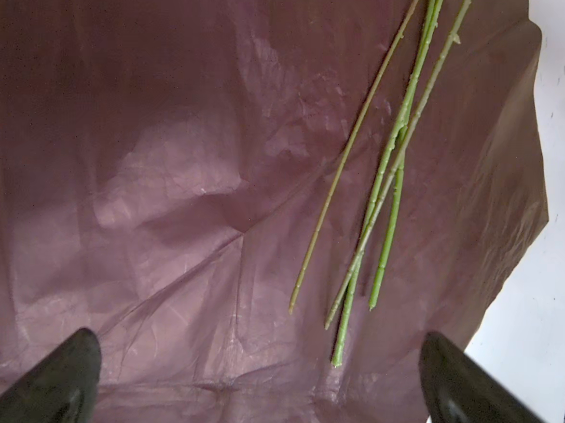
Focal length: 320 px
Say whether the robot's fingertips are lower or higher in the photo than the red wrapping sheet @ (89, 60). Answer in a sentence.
The robot's fingertips are lower in the photo.
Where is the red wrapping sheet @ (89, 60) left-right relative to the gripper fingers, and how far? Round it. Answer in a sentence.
The left-right offset of the red wrapping sheet with respect to the end effector is 8 centimeters left.
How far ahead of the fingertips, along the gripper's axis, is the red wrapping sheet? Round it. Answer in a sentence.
In the pointing direction, the distance still to close between the jaws and the red wrapping sheet is 10 centimeters.
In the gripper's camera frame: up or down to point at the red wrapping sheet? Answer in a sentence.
Judging by the wrist camera, the tool tip reaches alignment with the red wrapping sheet by moving up.
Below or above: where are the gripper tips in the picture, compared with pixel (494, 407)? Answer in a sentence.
In the picture, the gripper tips are above pixel (494, 407).
